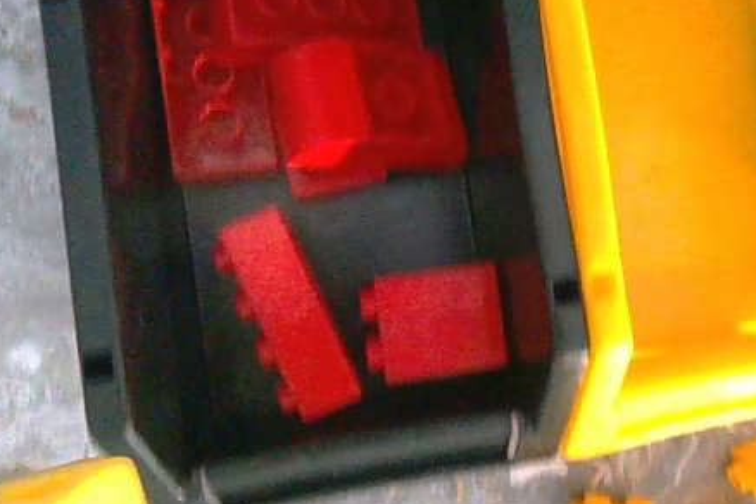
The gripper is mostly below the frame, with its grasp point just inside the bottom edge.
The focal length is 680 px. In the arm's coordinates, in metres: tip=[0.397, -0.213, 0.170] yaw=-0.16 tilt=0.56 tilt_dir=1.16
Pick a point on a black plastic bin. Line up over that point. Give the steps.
Black plastic bin: at (64, 170)
Spot straight below the gripper: (386, 381)
Gap right in the image ≈ -0.079 m
Gap up in the image ≈ 0.056 m
Image right, in the arm's axes = (cos(yaw), sin(yaw)) = (cos(-0.16), sin(-0.16)) = (0.987, -0.159)
Image up, in the arm's axes = (-sin(yaw), cos(yaw)) = (0.159, 0.987)
Move = gap right × image right + gap up × image up = -0.079 × (0.987, -0.159) + 0.056 × (0.159, 0.987) = (-0.069, 0.068) m
Goal = tip + move = (0.397, -0.213) + (-0.069, 0.068) = (0.328, -0.145) m
Distance to move = √((-0.069)² + 0.068²) = 0.097 m
Lined up to begin with (within 0.02 m)? 0.097 ≥ 0.02, so no
